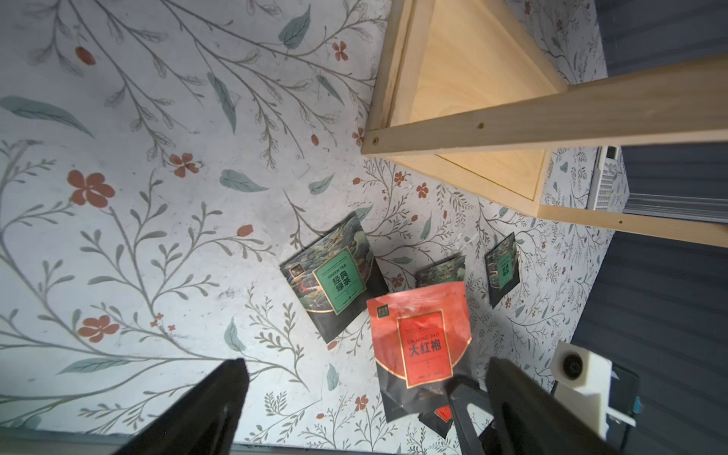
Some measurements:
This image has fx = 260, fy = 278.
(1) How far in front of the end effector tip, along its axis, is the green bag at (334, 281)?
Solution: Approx. 12.2 cm
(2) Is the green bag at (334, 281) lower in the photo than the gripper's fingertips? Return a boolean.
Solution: False
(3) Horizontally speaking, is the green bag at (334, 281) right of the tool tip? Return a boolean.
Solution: False
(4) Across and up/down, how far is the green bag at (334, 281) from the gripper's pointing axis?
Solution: 2.6 cm to the left; 5.6 cm down
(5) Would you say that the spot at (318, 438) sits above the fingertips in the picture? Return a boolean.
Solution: False
